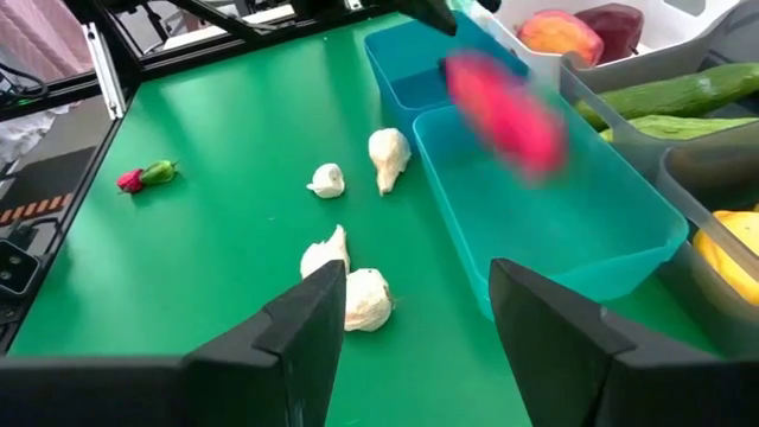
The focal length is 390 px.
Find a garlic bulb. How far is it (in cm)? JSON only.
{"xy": [325, 250], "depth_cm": 31.1}
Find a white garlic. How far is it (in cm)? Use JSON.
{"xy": [388, 142], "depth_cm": 37.4}
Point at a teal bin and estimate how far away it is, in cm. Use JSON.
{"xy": [586, 225], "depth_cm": 30.7}
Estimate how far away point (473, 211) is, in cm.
34.1
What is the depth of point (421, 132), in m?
0.343
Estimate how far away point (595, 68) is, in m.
0.349
